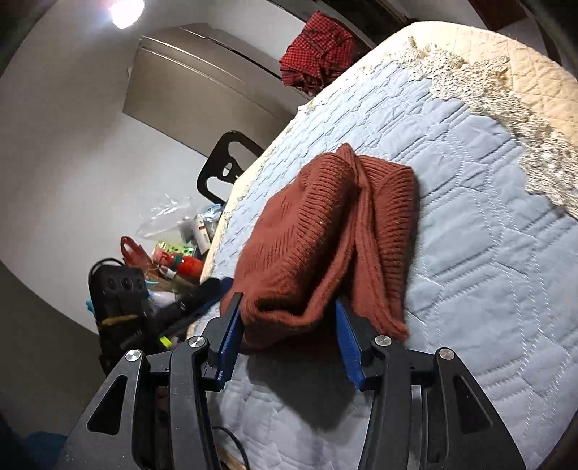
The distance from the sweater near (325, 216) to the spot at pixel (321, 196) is 16 millimetres.
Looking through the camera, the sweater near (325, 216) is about 128 millimetres away.
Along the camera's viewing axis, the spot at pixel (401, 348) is 69 millimetres out.
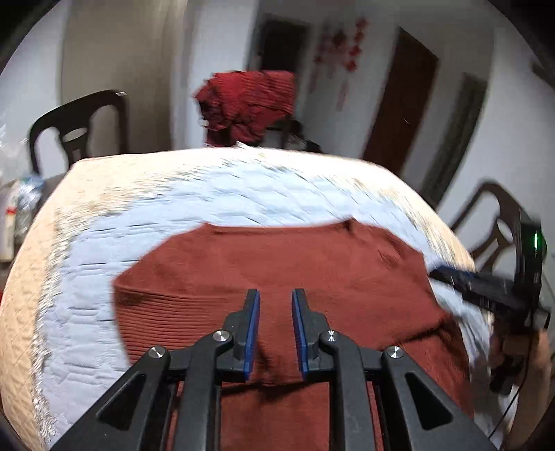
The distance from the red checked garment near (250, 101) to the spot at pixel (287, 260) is 889 millimetres.
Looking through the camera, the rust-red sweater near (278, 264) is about 221 millimetres away.
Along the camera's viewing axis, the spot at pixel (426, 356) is 156 millimetres out.
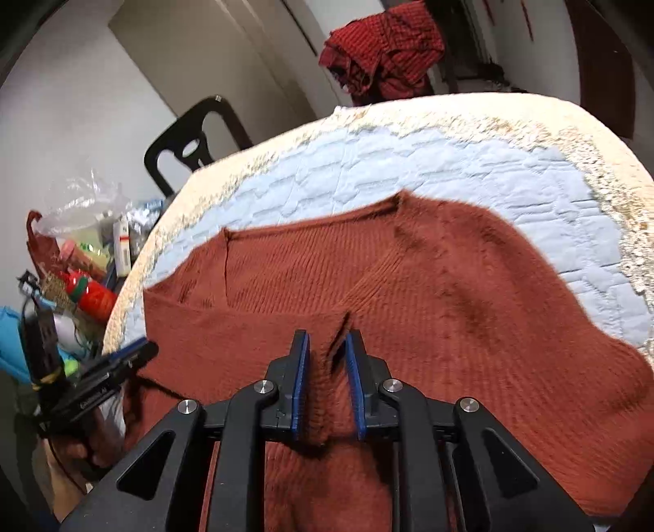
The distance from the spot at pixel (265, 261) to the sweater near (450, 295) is 147 millimetres.
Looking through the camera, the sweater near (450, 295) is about 123 millimetres away.
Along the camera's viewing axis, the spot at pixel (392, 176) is 216 millimetres out.
